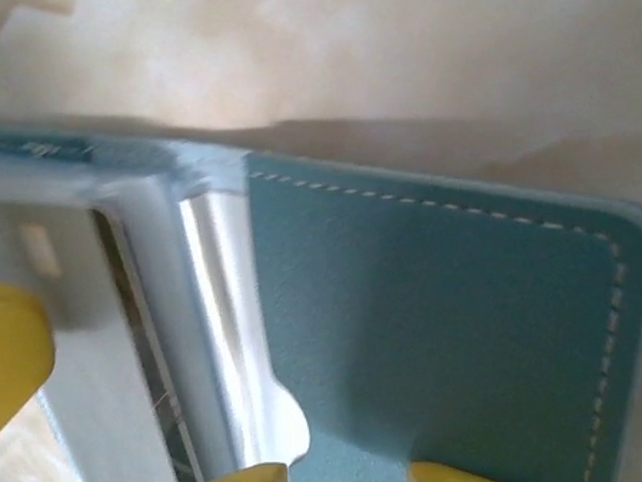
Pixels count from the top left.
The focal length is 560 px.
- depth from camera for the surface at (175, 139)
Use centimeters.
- 10.3 cm
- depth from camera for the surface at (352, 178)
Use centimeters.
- 7.9 cm
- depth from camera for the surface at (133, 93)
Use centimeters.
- 10.4 cm
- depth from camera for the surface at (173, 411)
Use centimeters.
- 12.0 cm
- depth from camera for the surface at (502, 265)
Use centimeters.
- 6.9 cm
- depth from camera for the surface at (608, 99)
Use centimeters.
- 6.2 cm
